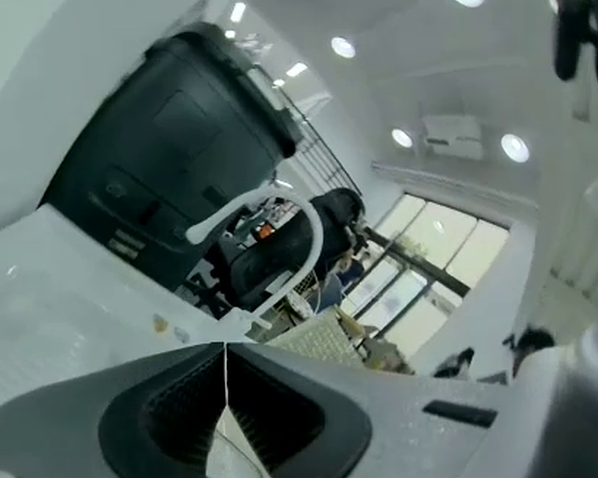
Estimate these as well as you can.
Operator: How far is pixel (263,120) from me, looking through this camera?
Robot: It's 2.0 feet away.
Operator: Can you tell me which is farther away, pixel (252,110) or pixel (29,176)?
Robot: Pixel (252,110) is deeper.
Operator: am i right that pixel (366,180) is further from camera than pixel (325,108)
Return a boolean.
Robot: True
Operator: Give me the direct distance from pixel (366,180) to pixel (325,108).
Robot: Somewhere around 8.9 feet.
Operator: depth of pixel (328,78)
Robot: It's roughly 18.2 feet from the lens.
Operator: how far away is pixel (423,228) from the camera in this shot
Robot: Pixel (423,228) sits about 21.8 feet away.
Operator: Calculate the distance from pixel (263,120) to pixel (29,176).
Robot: About 2.0 feet apart.
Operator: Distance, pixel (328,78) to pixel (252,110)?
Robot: My estimate is 21.3 feet.
